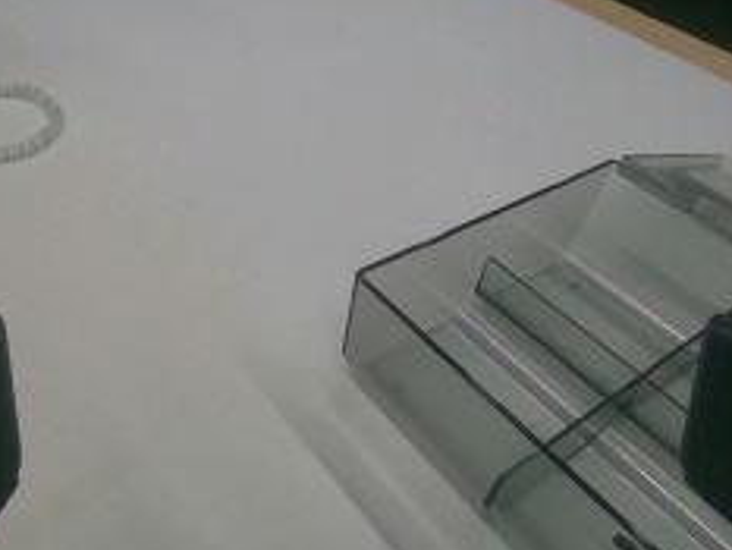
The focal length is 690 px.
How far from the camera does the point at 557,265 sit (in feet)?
0.893

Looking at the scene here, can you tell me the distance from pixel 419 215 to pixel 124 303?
12.7 centimetres

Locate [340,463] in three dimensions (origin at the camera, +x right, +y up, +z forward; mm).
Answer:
(-8, -54, 195)

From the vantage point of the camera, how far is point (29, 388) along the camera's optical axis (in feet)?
0.630

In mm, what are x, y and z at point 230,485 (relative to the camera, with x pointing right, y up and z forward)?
(-37, -58, 183)

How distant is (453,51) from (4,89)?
25.0 centimetres

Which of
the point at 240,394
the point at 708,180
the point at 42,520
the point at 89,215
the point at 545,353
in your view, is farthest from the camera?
the point at 708,180

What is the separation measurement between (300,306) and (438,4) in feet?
1.003

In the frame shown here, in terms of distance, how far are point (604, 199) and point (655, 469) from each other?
100mm

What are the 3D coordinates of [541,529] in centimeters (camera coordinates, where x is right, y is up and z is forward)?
(4.1, -6.1, 16.9)

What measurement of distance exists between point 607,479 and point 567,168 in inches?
6.69

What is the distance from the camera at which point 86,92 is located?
320 mm

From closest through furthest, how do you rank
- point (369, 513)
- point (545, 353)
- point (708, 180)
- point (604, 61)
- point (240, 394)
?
point (369, 513), point (240, 394), point (545, 353), point (708, 180), point (604, 61)

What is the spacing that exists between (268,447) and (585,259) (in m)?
0.147

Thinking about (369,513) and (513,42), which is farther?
(513,42)

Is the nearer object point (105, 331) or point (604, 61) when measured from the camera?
point (105, 331)

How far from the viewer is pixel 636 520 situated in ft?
0.650

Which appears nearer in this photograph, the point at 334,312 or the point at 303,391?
the point at 303,391

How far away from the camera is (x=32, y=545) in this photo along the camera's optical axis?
159mm

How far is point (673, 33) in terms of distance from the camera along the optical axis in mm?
540

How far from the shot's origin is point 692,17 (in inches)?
79.26

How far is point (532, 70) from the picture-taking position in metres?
0.410

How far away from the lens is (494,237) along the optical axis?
0.230 meters
